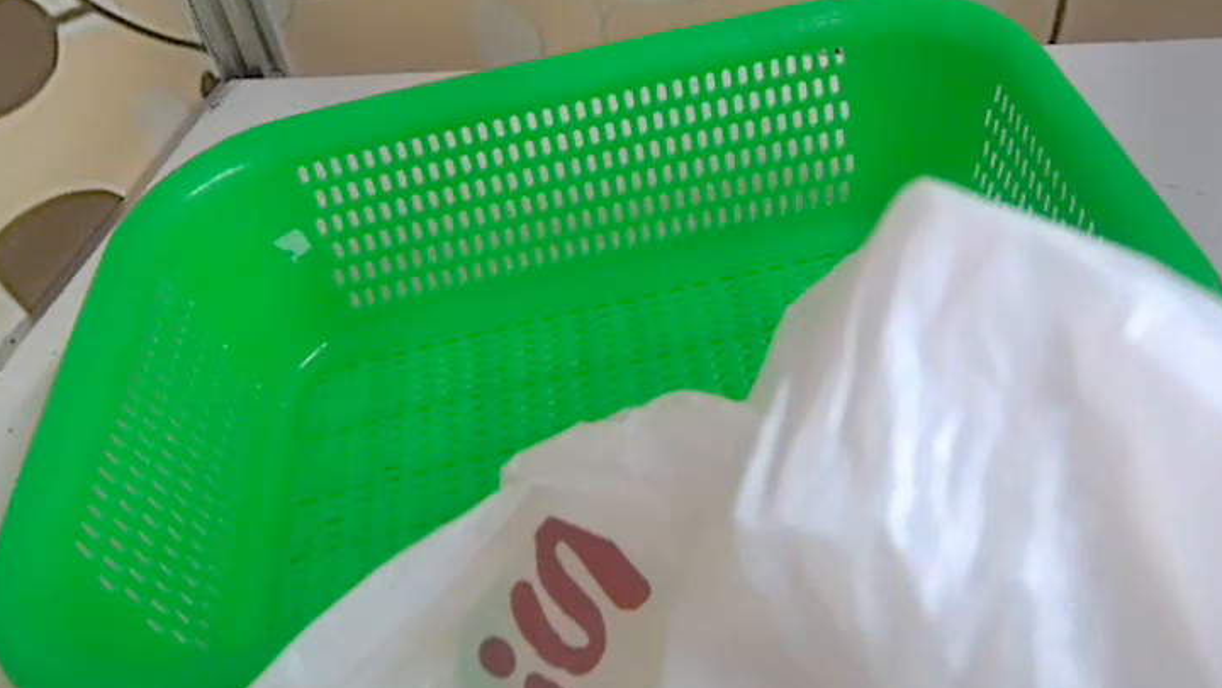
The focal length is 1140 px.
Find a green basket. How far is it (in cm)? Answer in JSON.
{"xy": [450, 267], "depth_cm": 51.9}
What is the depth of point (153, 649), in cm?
36.1
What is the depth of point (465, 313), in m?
0.519
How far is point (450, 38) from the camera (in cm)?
77.4
